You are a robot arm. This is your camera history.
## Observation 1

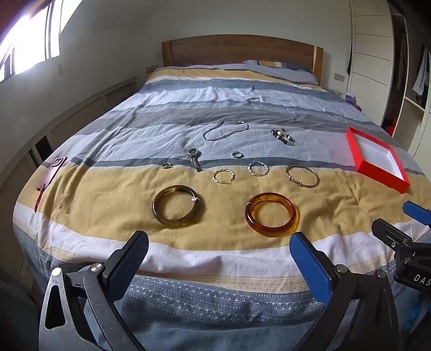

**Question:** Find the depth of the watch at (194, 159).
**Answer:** Around 348 millimeters.

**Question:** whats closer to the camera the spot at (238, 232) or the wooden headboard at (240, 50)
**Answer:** The spot at (238, 232).

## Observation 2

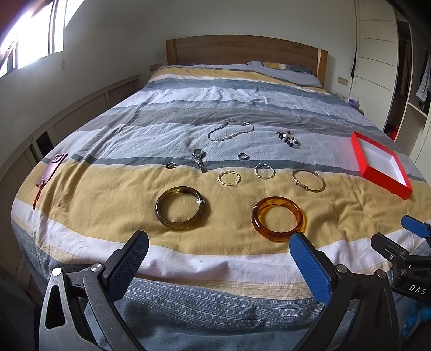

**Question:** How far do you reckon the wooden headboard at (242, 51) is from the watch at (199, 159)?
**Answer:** Around 1741 millimeters.

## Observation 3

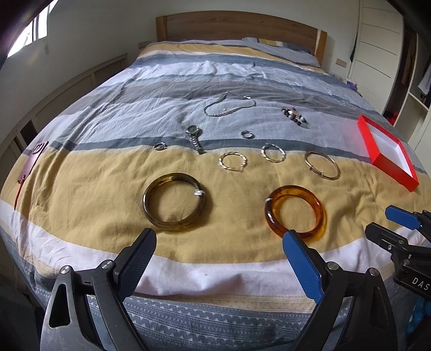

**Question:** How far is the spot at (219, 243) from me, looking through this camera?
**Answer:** Around 163 millimeters.

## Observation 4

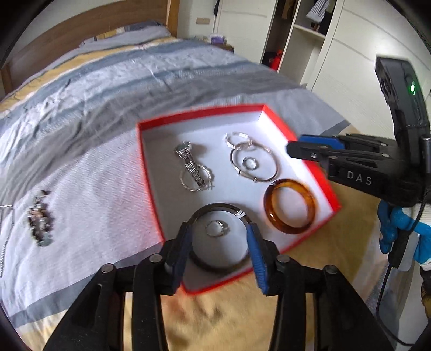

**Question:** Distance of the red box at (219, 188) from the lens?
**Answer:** Around 201 millimeters.

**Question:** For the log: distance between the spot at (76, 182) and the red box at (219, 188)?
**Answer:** Around 207 millimeters.

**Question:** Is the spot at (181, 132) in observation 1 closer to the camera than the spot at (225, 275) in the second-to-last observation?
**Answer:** No.

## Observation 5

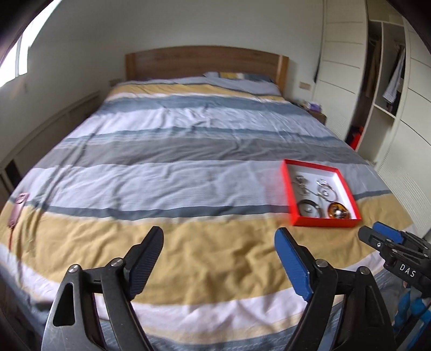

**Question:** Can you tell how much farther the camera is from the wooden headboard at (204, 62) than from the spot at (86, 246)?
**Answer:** Around 1184 millimeters.

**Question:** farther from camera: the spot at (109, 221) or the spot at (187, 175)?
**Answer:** The spot at (187, 175).

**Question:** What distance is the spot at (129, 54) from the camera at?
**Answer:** Around 1227 millimeters.

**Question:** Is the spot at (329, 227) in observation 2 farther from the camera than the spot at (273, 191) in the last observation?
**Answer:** No.

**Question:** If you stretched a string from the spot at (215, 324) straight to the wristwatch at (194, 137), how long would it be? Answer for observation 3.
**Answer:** Around 266 millimeters.

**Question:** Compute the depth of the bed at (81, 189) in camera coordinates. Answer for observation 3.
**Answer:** Around 198 millimeters.

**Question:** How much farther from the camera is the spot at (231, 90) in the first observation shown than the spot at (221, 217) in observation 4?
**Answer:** 657 millimeters.

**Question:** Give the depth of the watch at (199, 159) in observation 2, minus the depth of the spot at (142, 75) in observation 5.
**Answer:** -1086 millimeters.

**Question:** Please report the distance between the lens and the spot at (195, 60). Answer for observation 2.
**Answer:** Around 1480 millimeters.

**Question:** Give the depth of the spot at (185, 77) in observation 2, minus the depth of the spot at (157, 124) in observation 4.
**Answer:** 961 millimeters.

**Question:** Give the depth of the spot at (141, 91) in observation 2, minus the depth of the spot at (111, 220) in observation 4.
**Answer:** 778 millimeters.

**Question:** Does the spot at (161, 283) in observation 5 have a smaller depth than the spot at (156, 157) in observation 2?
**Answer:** Yes.

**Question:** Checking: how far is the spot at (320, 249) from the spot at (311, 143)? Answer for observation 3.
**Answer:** Around 211 millimeters.

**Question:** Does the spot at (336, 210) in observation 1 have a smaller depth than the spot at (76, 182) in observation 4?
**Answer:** No.

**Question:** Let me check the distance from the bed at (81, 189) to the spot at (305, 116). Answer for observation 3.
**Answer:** Around 506 millimeters.

